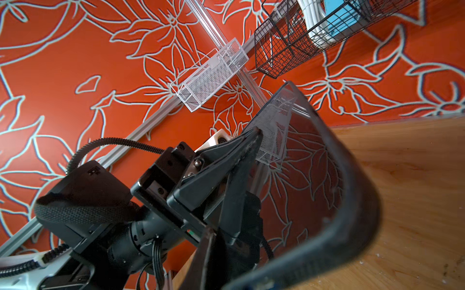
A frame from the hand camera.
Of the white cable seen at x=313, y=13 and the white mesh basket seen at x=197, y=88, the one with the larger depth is the white mesh basket.
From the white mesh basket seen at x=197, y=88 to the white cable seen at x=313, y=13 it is 33.4 cm.
